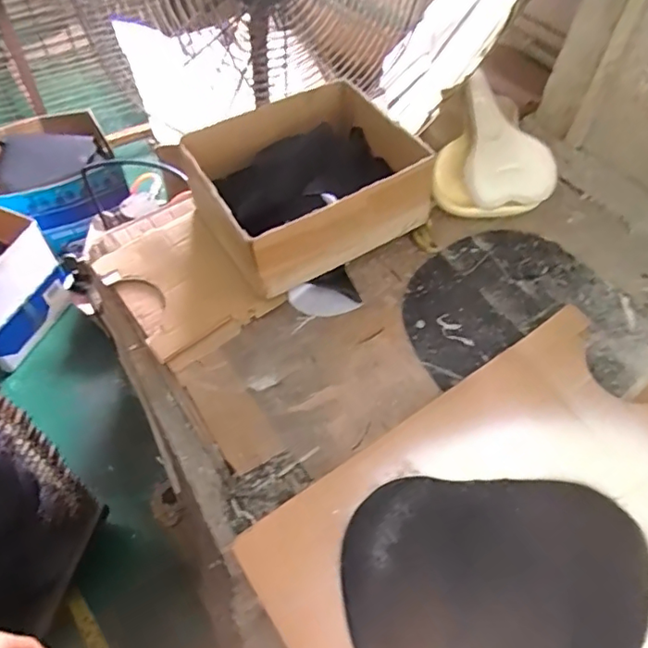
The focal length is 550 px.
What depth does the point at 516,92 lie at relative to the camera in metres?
1.176

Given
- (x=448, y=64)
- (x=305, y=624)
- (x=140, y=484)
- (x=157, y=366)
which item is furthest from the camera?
(x=140, y=484)

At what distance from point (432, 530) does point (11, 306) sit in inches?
59.51

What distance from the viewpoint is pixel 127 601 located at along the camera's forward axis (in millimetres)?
1362

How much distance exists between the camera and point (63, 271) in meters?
1.855

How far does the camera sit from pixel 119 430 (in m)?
1.621

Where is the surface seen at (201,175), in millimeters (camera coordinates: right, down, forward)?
(-190, -231, 855)

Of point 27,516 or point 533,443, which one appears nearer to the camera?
point 533,443

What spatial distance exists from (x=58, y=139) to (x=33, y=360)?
2.542 ft

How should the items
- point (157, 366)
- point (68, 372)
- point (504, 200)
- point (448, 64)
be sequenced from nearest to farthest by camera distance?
point (157, 366) < point (504, 200) < point (448, 64) < point (68, 372)

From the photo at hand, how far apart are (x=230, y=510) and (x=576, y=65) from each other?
922mm

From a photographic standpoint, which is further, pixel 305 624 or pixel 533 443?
pixel 533 443

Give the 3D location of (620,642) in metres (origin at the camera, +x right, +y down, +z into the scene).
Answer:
(0.325, 0.350, 0.604)

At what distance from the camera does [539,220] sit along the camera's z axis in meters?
0.996

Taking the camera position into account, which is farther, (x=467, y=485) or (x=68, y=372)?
(x=68, y=372)

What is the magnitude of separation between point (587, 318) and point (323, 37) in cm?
78.8

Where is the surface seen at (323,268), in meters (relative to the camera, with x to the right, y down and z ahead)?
(-0.001, -0.086, 0.864)

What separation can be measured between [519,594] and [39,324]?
5.482 ft

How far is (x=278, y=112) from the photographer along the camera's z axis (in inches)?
37.49

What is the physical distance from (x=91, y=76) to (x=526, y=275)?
2243mm

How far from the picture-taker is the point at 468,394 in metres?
0.790

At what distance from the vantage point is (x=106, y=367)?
1.737 m

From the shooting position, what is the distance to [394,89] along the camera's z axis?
3.877 feet
